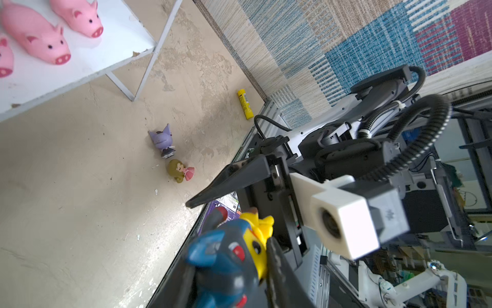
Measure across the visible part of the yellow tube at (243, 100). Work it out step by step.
True size ≈ 9.7 cm
Edge pixels: (240, 90), (250, 118)
Size in pixels = √((250 - 240)² + (118 - 90)²) = 30 px
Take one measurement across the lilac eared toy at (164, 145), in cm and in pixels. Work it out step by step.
True size ≈ 5.4 cm
Edge pixels: (159, 131), (169, 156)
Size in pixels = √((169 - 159)² + (156 - 131)²) = 27 px
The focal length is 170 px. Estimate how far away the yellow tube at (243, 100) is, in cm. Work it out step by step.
Distance = focal length × true size / size in pixels = 170 × 9.7 / 30 = 55.0 cm
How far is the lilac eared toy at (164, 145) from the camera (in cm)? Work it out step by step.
Distance = focal length × true size / size in pixels = 170 × 5.4 / 27 = 34.0 cm
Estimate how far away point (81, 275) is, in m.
0.260
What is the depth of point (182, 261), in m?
0.071
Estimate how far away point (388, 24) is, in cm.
45.5
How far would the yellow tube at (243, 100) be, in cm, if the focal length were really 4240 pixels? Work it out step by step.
Distance = focal length × true size / size in pixels = 4240 × 9.7 / 30 = 1370.9 cm
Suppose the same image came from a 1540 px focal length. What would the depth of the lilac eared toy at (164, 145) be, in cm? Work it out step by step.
Distance = focal length × true size / size in pixels = 1540 × 5.4 / 27 = 308.0 cm
